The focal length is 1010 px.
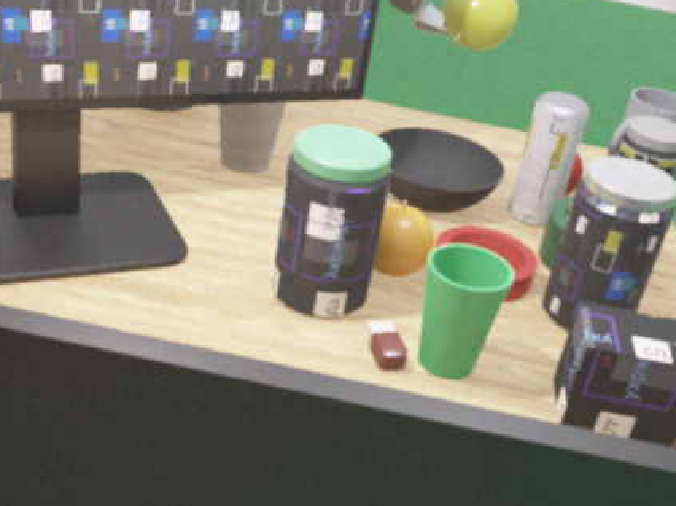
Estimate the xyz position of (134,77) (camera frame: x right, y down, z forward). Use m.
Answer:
(-0.175, -0.151, 0.875)

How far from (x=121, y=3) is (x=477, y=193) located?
395 mm

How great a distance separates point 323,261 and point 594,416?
0.814 ft

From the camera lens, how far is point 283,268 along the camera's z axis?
2.802ft

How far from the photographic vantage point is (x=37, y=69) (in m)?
0.84

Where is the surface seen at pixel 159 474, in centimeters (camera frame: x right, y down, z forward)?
(-10.4, 13.0, 58.6)

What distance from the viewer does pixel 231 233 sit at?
96.5 centimetres

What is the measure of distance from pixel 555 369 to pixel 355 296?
17.9cm

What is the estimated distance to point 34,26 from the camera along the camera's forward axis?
0.82 metres

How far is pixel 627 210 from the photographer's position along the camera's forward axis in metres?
0.83

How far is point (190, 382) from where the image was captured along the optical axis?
0.55 m

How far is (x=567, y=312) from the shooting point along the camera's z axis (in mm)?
894

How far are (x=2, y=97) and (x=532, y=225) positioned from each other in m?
0.54

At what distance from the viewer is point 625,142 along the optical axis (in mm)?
1060

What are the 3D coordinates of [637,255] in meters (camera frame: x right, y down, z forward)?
(0.253, 0.002, 0.851)

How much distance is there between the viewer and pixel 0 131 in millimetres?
1072
